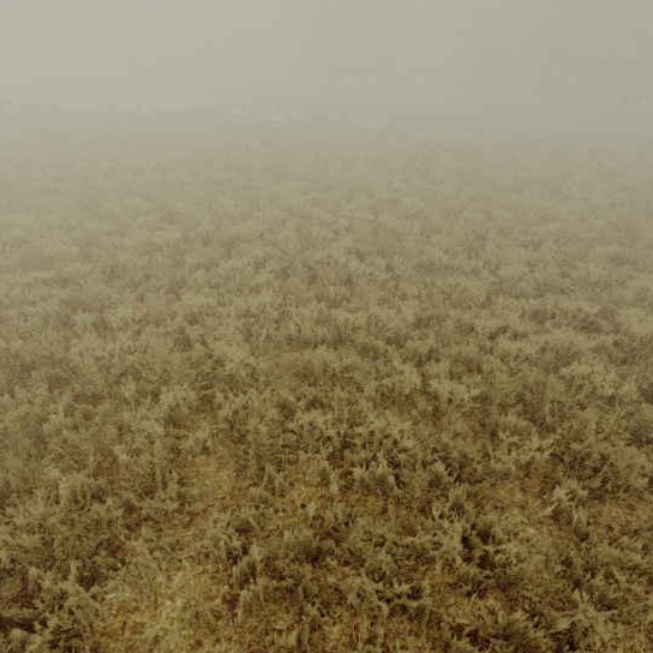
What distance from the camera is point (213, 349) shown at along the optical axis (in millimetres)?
5451

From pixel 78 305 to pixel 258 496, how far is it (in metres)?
5.04

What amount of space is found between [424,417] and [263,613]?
9.38 ft

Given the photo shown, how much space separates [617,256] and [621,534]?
7.44 m

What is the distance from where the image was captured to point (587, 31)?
31.7m

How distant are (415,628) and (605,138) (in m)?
28.0

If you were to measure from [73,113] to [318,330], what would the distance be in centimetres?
2458

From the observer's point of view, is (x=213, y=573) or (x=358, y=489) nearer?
(x=213, y=573)

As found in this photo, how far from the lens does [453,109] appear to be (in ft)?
111

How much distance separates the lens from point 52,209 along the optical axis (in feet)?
30.9

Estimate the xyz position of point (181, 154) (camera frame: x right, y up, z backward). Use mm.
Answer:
(-5361, 6351, -13912)

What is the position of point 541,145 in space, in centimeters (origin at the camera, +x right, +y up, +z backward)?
(1051, 885, -1931)

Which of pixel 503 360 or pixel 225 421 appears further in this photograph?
pixel 503 360

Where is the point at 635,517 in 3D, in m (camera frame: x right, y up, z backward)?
(3.18, -1.98, -4.12)

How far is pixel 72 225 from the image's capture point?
29.5 feet

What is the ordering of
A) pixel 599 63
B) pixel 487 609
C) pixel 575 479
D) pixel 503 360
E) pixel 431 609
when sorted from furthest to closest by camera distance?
pixel 599 63 → pixel 503 360 → pixel 575 479 → pixel 487 609 → pixel 431 609

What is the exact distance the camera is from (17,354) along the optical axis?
5254 mm

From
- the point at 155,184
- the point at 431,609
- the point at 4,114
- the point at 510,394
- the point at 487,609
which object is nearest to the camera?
the point at 431,609

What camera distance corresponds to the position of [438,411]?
203 inches

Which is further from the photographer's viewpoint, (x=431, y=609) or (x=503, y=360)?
(x=503, y=360)

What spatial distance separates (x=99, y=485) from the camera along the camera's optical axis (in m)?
3.68
